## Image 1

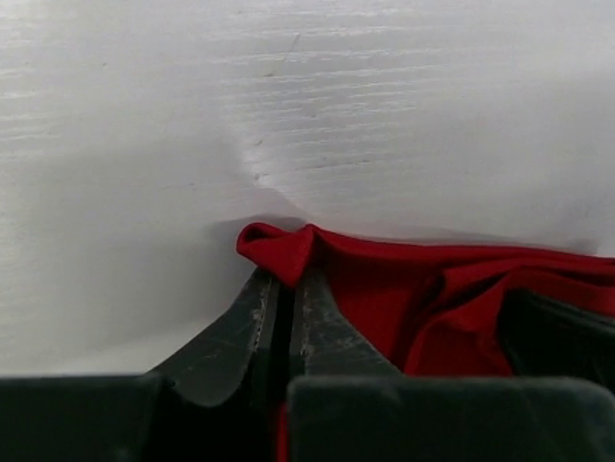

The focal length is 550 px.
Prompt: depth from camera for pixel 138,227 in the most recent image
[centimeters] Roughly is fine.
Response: 13

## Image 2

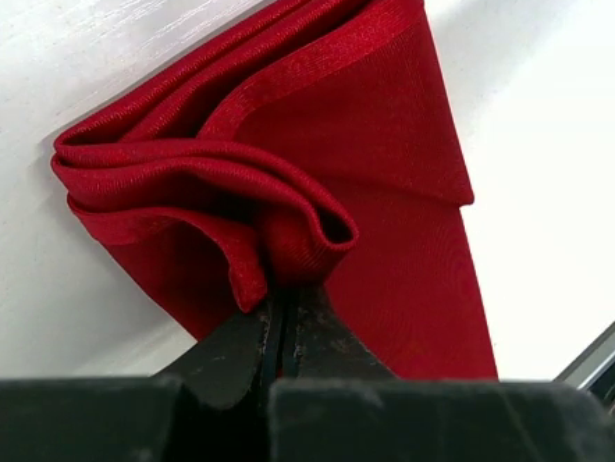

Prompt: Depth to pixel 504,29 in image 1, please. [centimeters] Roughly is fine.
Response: 14

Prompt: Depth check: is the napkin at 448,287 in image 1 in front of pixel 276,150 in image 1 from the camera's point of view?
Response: no

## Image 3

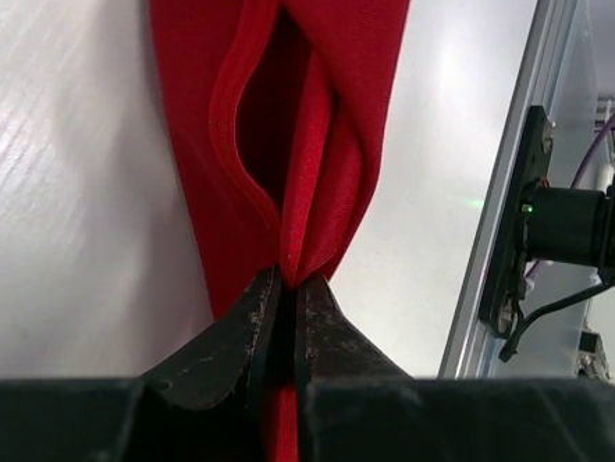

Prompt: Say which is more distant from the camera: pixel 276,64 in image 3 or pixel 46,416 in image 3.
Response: pixel 276,64 in image 3

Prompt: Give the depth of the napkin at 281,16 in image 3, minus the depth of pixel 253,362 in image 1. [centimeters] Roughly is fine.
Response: 4

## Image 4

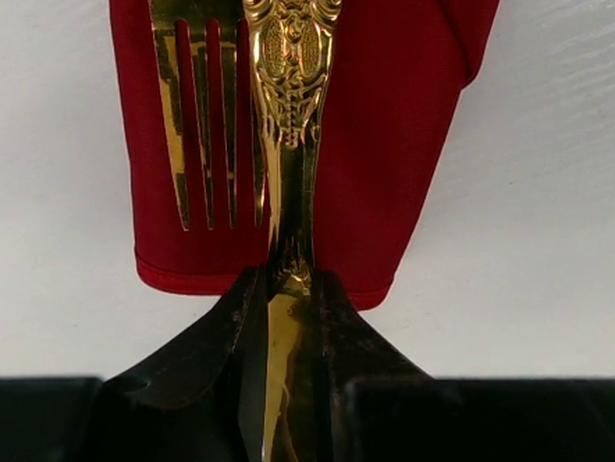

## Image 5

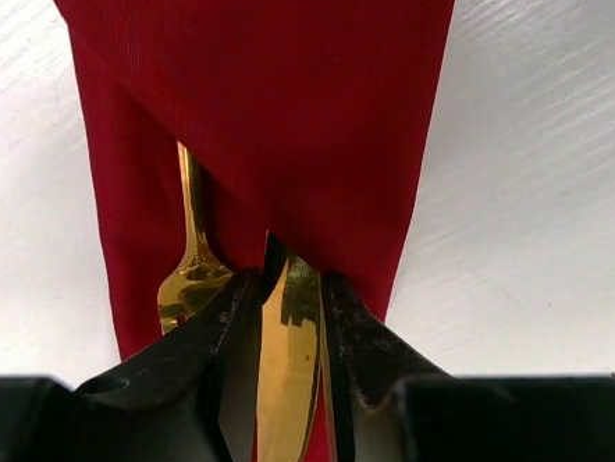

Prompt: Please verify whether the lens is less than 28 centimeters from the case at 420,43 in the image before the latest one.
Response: yes

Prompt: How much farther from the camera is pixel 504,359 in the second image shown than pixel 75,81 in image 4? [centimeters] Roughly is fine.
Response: 12

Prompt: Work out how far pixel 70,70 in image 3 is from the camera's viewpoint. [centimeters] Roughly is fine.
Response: 13

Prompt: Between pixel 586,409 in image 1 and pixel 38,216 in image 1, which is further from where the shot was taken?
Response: pixel 38,216 in image 1

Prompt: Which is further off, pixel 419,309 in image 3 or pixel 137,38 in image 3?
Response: pixel 419,309 in image 3

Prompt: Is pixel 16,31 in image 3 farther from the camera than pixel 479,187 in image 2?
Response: no

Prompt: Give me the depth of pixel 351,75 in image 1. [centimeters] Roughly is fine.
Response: 13

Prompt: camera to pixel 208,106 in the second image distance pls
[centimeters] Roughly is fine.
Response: 12

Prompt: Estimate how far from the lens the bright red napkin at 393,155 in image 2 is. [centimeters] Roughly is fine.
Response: 15

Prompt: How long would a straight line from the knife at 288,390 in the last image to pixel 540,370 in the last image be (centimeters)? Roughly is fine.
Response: 10

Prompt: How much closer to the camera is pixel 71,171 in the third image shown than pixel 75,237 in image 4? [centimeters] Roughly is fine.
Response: 5

